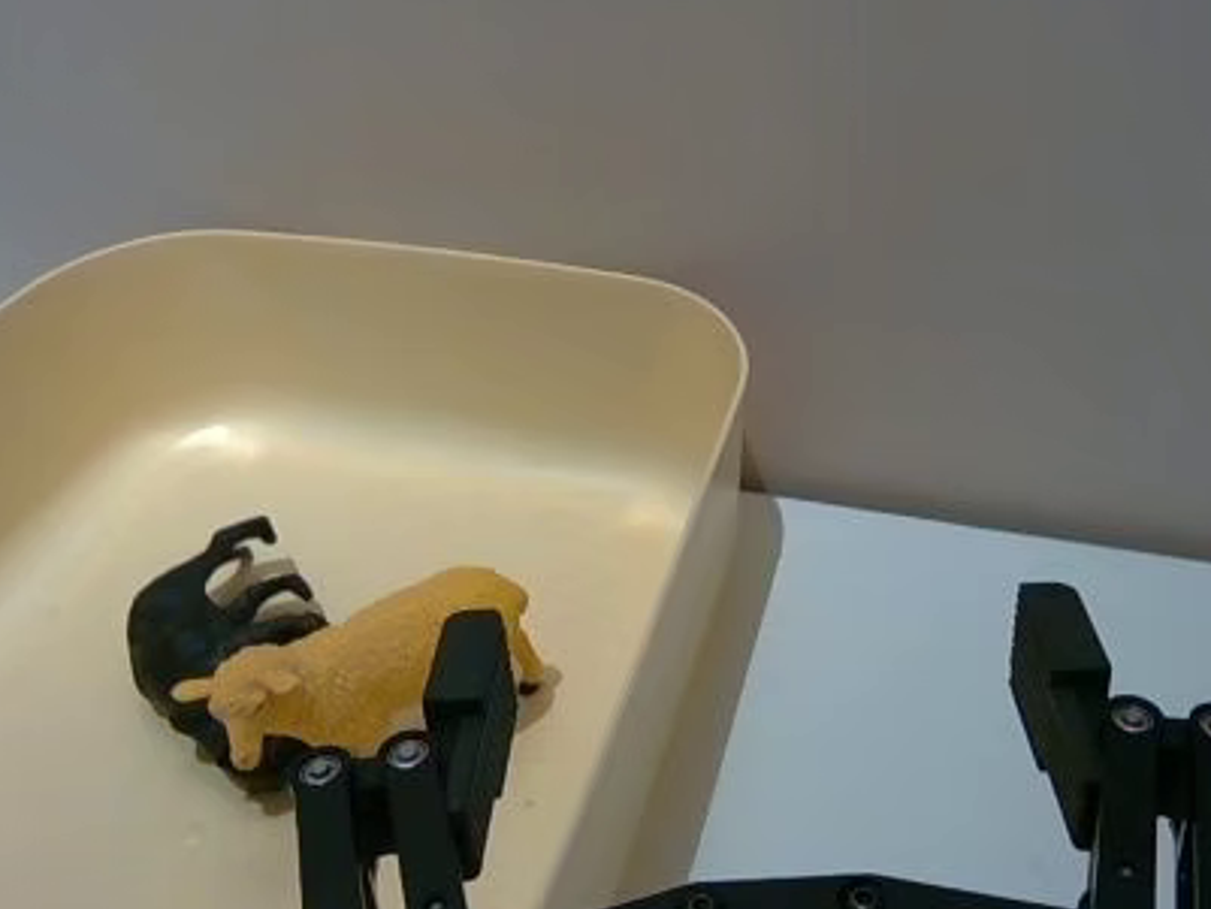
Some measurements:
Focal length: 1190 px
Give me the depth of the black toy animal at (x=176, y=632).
It's about 0.343 meters away.

